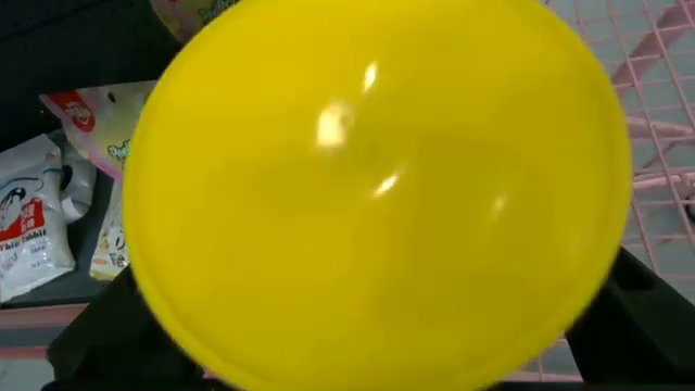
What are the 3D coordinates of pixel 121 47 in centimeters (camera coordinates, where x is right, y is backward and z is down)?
(-28.0, -44.1, -18.6)

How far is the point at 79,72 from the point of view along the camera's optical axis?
48.1cm

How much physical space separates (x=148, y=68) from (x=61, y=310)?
0.342 meters

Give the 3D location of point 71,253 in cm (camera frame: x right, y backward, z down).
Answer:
(-37.8, -48.9, 7.8)

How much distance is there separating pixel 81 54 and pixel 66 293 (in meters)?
0.312

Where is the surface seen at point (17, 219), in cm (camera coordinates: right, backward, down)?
(-45.9, -49.9, 3.2)

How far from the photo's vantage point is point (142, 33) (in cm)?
42.1

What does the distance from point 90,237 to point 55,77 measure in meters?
0.225

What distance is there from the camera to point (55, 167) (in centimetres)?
51.1

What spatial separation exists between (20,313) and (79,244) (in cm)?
12.8

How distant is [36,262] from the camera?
0.480m

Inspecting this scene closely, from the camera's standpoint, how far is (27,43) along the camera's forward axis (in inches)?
17.23

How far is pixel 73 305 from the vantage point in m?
0.468

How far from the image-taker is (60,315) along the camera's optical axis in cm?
48.6

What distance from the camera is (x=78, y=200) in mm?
503

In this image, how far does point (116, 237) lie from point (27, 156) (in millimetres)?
228

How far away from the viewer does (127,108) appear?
0.273m
